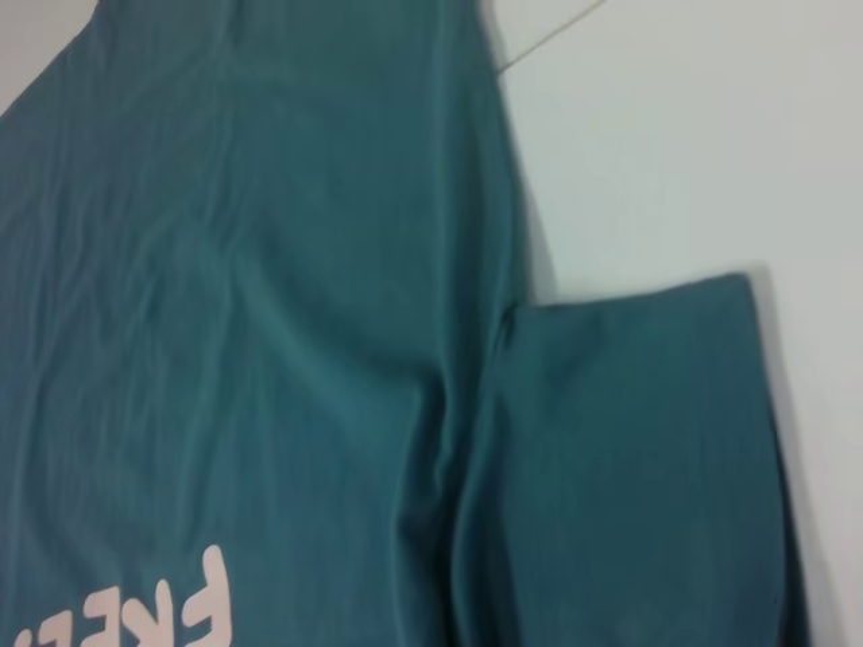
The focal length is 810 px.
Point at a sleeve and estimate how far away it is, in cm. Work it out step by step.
Position in the image: (622, 518)
Opposite edges: (469, 461), (778, 461)
Size in pixels = 778 - 469 = 309 px
Physical size ≈ 9.7 cm
Depth = focal length · physical size / size in pixels = 810 · 9.7 / 309 = 25.4 cm
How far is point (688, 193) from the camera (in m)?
0.266
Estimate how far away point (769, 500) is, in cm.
21.9
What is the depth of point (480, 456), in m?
0.274
